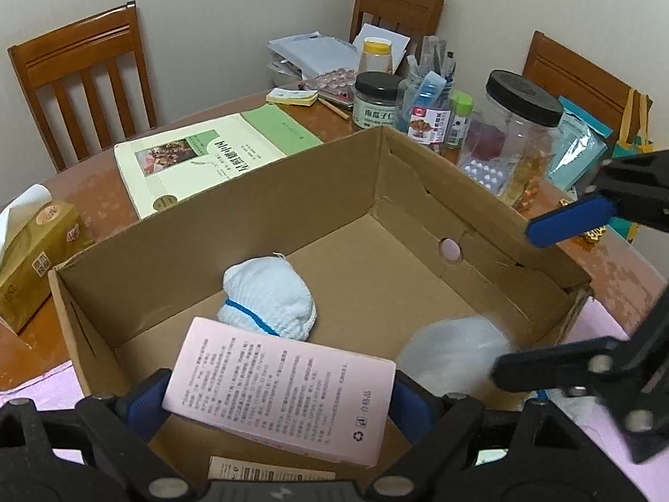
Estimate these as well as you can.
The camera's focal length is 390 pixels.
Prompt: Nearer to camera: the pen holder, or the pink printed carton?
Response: the pink printed carton

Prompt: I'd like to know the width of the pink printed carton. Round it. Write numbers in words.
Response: three centimetres

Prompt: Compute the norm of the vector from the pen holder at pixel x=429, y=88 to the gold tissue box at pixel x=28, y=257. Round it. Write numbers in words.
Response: forty-three centimetres

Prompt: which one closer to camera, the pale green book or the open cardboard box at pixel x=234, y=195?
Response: the open cardboard box

